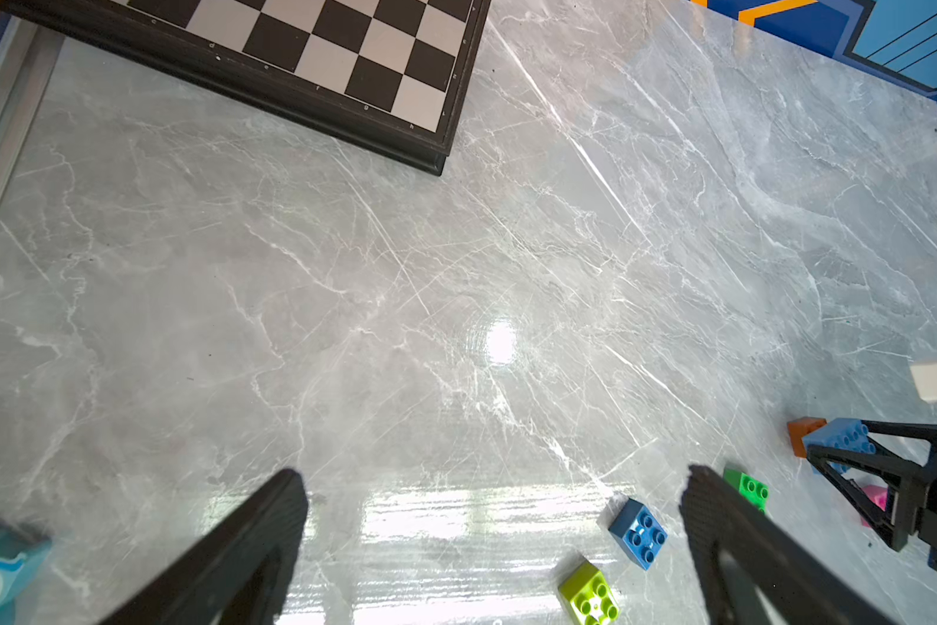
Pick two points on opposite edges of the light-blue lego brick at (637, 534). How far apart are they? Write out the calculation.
Actual size ≈ 3.5 cm
Edge pixels: (624, 551), (652, 516)
Size in the image = √((652 - 624)² + (551 - 516)²) = 45 px
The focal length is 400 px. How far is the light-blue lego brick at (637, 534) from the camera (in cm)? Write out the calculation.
Distance from the camera = focal length × actual size / size in the image = 400 × 3.5 / 45 = 31.1 cm
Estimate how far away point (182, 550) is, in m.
0.240
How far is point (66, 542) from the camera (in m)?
0.225
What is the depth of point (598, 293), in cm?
37.4
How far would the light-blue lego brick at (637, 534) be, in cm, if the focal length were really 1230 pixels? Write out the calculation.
Distance from the camera = focal length × actual size / size in the image = 1230 × 3.5 / 45 = 95.7 cm
